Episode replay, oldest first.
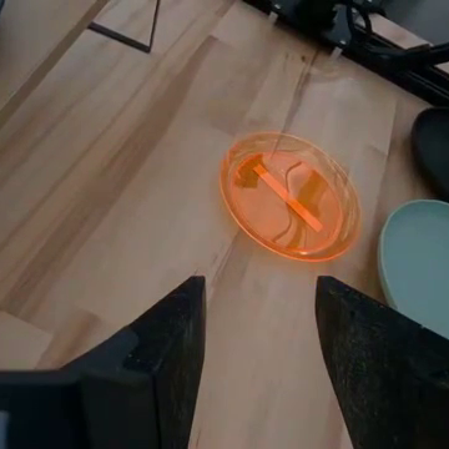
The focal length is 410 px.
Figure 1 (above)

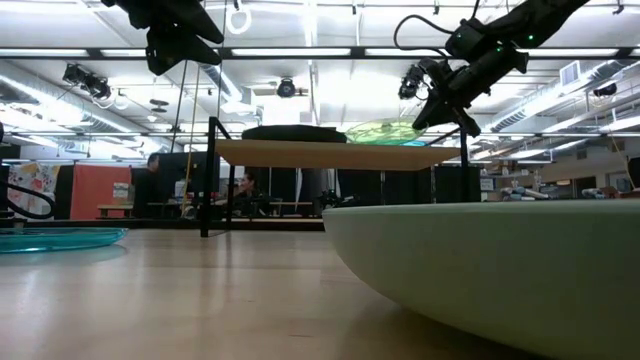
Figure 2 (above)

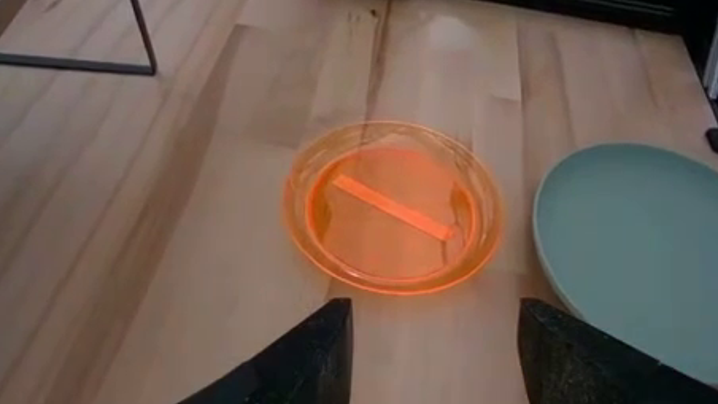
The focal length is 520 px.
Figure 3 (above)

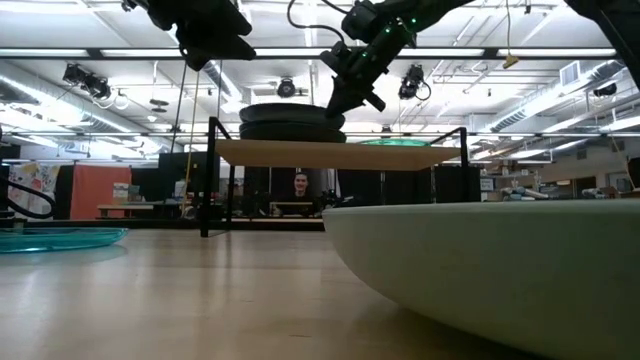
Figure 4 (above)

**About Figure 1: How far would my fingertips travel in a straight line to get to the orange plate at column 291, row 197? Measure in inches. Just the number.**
13.3

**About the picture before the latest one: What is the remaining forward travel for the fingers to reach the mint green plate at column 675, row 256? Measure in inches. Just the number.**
10.5

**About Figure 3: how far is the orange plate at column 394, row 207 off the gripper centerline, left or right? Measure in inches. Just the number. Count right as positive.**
-0.5

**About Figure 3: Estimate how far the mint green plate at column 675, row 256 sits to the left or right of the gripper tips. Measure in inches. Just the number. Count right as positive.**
7.9

